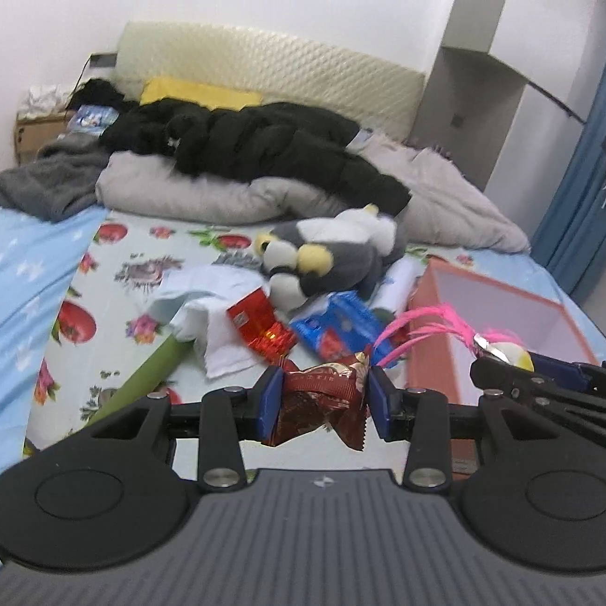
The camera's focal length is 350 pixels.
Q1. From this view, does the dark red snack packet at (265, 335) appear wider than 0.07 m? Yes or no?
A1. No

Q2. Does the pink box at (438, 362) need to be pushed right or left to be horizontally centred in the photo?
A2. Left

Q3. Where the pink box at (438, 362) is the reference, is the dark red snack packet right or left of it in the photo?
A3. Left

